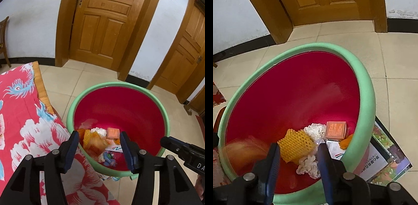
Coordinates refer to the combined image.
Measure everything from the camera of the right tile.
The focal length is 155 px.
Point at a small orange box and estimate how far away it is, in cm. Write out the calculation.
Location: (335, 129)
Edge pixels: (325, 131), (346, 131)
Size in pixels = 346 - 325 = 21 px
Real size ≈ 5.2 cm
Distance from the camera = focal length · real size / size in pixels = 155 · 5.2 / 21 = 38.4 cm
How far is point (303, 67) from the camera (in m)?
0.28
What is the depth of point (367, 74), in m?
0.15
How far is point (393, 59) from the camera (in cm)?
80.0
